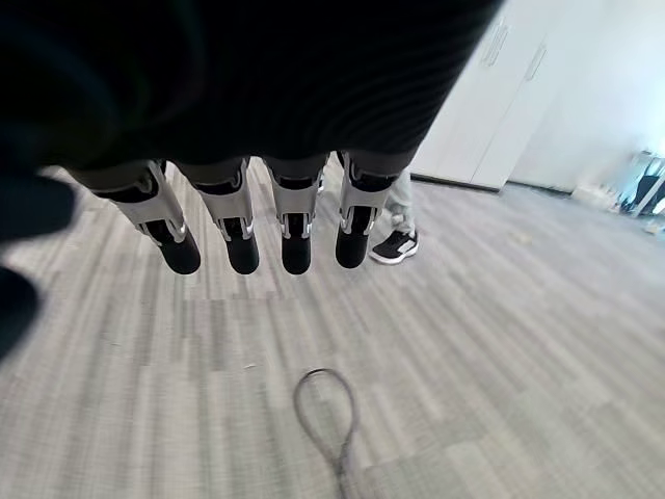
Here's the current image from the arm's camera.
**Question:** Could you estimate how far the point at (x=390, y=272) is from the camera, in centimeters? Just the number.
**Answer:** 109.7

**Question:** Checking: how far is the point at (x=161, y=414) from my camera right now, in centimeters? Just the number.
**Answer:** 55.8

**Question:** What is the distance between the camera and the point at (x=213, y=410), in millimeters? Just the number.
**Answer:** 581

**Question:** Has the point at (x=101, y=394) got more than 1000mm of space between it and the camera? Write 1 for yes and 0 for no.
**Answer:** 0

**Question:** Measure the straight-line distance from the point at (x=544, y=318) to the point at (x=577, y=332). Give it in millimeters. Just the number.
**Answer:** 96

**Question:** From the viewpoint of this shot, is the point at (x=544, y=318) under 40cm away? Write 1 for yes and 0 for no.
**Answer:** 0

